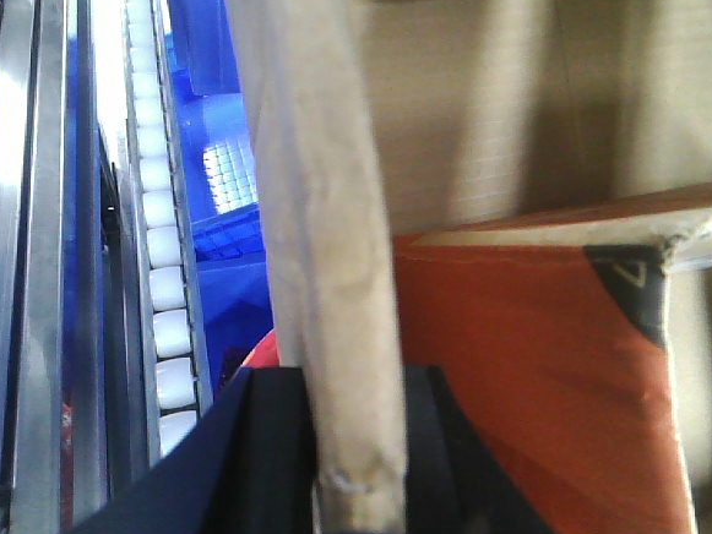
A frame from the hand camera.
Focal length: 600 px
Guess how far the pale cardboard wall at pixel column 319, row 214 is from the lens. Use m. 0.081
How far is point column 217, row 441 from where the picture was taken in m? 0.085
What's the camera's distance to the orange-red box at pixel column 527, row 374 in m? 0.161
